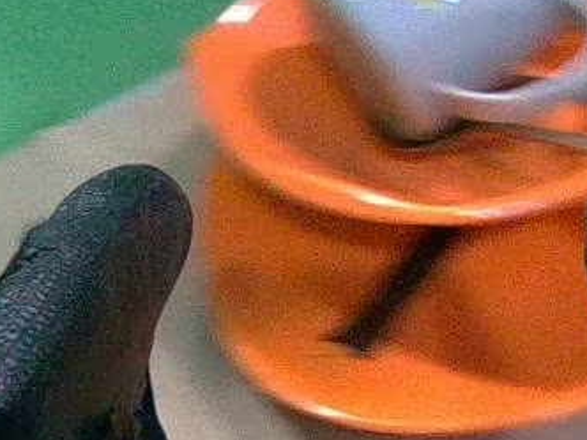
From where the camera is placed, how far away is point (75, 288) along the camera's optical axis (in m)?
0.07

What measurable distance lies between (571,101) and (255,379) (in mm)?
128

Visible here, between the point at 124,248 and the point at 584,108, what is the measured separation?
0.18 meters

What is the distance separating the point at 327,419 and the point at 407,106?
0.10 meters

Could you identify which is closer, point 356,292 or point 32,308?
point 32,308

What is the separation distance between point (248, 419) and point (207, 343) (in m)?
0.03

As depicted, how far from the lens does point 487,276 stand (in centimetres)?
23.6

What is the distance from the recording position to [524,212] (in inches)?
7.17

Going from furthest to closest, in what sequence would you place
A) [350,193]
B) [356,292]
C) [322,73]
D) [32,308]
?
[322,73]
[356,292]
[350,193]
[32,308]

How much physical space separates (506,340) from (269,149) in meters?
0.09

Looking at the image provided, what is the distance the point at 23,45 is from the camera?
34.4 centimetres

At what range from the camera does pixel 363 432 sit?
0.718 ft

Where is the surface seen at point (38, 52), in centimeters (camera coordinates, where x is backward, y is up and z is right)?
(-34.8, 8.2, -12.4)

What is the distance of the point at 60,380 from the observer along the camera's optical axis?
0.07 metres

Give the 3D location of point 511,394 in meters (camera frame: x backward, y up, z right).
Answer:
(-0.203, -0.048, 0.060)

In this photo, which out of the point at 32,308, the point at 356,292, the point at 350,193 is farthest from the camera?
the point at 356,292

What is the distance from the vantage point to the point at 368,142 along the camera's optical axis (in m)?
0.28

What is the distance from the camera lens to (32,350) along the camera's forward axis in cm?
6.5

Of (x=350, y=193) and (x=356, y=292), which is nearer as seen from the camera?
(x=350, y=193)

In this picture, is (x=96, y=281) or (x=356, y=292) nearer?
(x=96, y=281)

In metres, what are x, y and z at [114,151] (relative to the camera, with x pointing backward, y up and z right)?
(-0.348, 0.033, -0.086)

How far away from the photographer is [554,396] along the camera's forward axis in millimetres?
198

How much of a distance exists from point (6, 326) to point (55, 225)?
0.73 inches
